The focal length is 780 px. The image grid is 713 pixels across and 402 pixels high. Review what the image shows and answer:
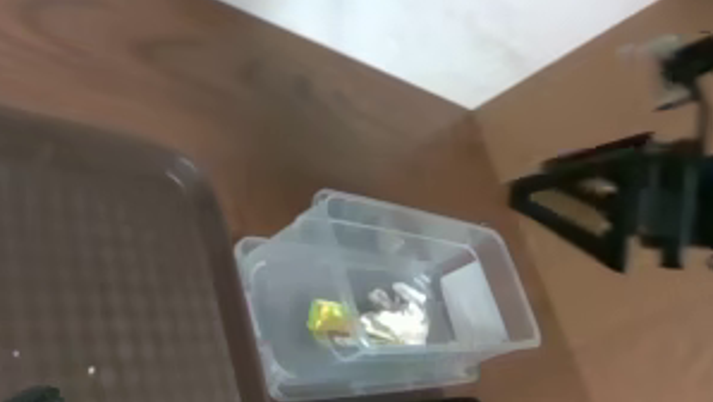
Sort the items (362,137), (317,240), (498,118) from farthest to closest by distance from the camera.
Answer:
(498,118), (362,137), (317,240)

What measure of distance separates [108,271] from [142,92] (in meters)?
0.18

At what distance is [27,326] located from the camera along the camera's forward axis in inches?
18.83

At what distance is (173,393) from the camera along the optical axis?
1.763ft

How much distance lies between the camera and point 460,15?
99.1 centimetres

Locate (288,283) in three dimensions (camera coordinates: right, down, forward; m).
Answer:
(-0.057, 0.069, 0.673)

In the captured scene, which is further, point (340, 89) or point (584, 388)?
point (584, 388)

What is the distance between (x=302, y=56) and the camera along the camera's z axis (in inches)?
35.48

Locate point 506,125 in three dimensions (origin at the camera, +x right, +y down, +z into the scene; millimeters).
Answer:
(239, -121, 1224)

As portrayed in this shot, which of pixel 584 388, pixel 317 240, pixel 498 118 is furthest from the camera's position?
pixel 498 118

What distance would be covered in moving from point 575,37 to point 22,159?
850 mm

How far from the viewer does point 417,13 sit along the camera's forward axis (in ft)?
3.12

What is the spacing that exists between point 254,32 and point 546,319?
0.58 metres

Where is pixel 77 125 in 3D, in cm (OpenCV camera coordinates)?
(-20.2, -5.5, 57.7)

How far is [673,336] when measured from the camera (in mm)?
1034

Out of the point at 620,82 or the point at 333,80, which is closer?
the point at 333,80

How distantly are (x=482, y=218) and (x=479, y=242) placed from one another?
256 mm

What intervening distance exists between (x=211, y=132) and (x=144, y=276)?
180 millimetres

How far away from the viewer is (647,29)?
1114mm

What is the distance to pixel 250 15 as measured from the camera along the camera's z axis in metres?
0.85

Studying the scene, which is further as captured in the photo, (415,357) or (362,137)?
(362,137)

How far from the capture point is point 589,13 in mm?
1092

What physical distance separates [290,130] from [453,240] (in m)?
0.20
